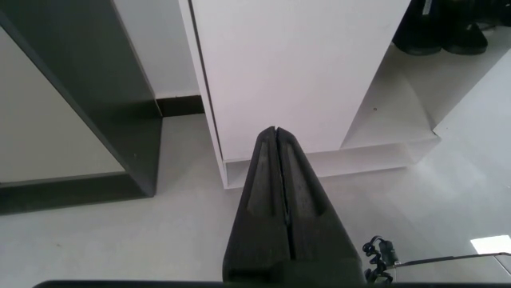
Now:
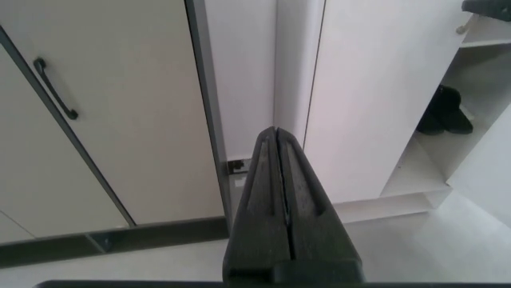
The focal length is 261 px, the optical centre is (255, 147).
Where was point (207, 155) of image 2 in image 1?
[36, 80]
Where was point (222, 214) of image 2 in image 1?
[121, 169]
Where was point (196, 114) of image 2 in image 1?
out of view
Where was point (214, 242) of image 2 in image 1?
[131, 202]
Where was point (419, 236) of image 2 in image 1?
[390, 197]
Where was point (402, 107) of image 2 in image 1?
out of view
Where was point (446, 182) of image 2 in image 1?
[434, 129]
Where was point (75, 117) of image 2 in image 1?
out of view
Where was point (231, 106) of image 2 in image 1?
[137, 17]
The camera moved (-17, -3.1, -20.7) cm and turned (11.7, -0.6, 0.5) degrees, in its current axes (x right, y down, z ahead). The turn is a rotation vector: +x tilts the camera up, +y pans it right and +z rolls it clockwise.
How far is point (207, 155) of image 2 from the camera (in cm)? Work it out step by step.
In image 1: (36, 80)
Lens distortion: small
Corrected for the turn = (36, 80) rotated by (-11.7, 0.6, -0.5) degrees = (47, 137)
Disparity in x = 47 − 207 = -160 px
Pixels from centre = 47 − 255 = -208 px
Depth = (focal length × move right − pixels from centre × move ahead) / disparity = (261 × (-17) − (-208) × (-20.7)) / (-160) = (-4437 − 4305.6) / (-160) = -8742.6 / (-160) = 54.6 cm
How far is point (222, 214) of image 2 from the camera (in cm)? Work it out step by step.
In image 1: (121, 169)
Lens distortion: small
Corrected for the turn = (121, 169) rotated by (-11.7, 0.6, -0.5) degrees = (120, 225)
Disparity in x = 120 − 222 = -102 px
Pixels from centre = 120 − 255 = -135 px
Depth = (focal length × move right − pixels from centre × move ahead) / disparity = (261 × (-17) − (-135) × (-20.7)) / (-102) = (-4437 − 2794.5) / (-102) = -7231.5 / (-102) = 70.9 cm
